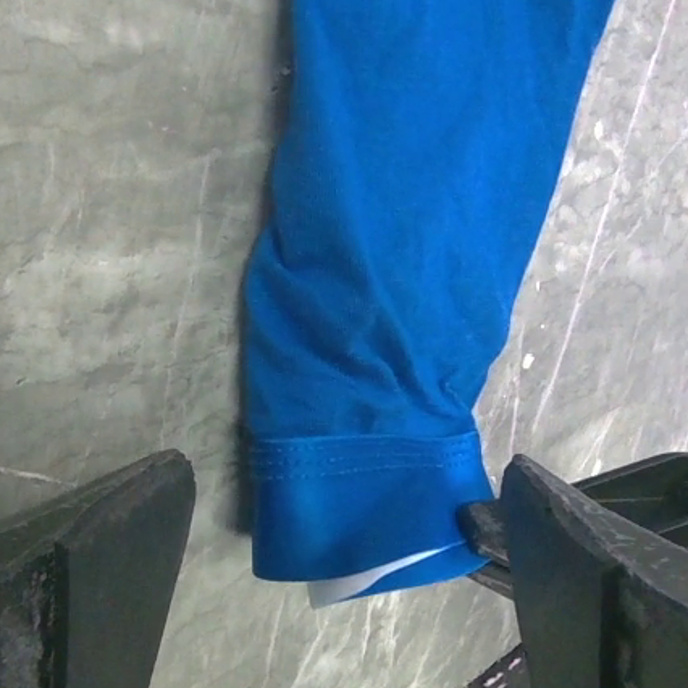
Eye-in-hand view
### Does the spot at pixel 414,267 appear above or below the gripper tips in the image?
above

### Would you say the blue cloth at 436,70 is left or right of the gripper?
right

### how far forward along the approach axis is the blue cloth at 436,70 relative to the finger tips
~3.3 inches

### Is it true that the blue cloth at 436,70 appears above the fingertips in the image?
yes

